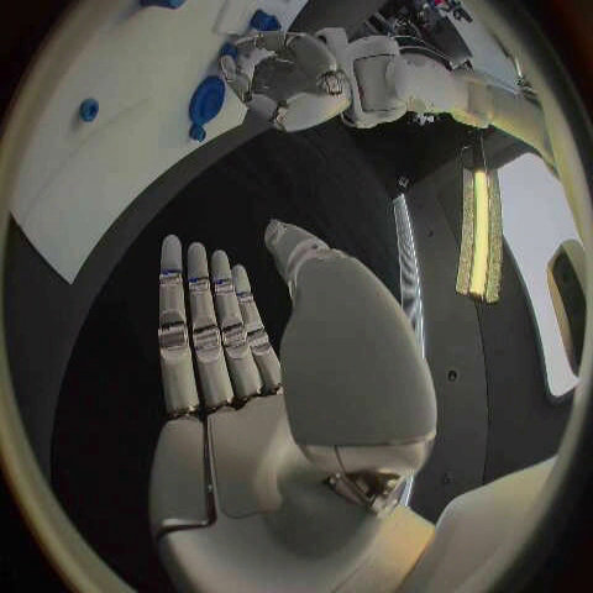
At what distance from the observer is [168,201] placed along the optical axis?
0.807 feet

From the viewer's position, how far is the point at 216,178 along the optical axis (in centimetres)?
34.0

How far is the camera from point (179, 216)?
0.27 meters

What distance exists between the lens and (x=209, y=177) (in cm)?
32.4

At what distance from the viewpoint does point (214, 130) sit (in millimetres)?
225

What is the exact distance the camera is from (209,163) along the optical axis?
0.31 meters

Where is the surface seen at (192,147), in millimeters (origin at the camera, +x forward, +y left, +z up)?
(202, 165, 193)

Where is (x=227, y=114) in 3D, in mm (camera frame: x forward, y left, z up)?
(223, 119, 266)

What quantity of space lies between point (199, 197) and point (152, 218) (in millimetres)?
114

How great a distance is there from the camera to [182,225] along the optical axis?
0.28 m

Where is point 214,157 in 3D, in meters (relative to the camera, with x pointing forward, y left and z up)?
(0.314, 0.183, 0.257)

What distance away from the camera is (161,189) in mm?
207

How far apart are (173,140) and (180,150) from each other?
30 millimetres

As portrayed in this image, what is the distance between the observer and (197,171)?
0.28 metres
